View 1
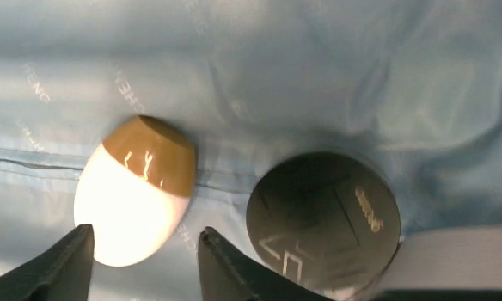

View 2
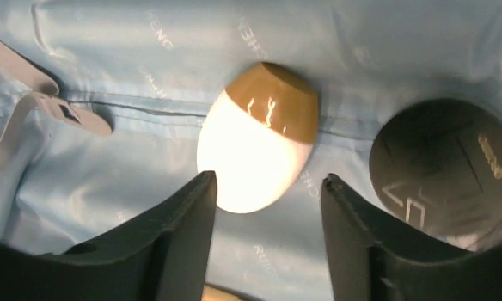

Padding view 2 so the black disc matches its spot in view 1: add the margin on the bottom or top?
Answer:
top
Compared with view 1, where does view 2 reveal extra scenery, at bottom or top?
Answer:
bottom
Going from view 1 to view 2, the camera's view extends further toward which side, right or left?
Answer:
left
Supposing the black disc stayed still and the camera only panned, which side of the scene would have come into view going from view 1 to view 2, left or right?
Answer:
left
